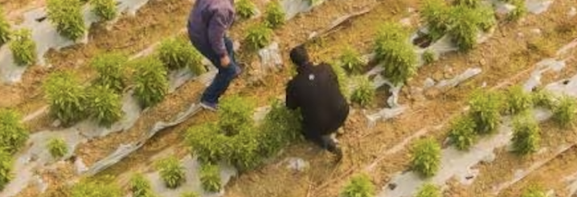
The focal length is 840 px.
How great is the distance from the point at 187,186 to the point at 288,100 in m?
2.02

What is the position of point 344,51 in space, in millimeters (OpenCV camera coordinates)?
(887, -747, 13409)

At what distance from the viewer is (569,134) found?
12.8 meters

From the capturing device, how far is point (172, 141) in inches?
502

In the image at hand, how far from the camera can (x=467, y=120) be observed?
497 inches

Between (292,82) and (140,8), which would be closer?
(292,82)

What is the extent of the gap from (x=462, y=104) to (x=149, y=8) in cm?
533

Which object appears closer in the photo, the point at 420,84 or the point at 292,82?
the point at 292,82

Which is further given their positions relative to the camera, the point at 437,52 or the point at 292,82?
the point at 437,52

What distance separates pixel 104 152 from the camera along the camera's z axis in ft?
41.1

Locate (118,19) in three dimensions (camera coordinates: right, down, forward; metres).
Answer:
(-2.80, -1.30, 13.77)

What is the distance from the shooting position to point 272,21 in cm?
1376

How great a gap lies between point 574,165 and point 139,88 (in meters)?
6.64

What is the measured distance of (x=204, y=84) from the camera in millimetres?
13180

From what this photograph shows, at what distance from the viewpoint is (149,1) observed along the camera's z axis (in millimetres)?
13981

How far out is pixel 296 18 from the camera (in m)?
13.9

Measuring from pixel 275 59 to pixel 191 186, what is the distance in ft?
8.51

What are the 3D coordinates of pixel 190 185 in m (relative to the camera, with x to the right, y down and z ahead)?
(-1.43, 1.27, 12.22)

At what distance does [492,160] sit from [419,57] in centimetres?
211

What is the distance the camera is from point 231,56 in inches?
484

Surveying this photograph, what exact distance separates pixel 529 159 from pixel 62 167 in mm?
6933
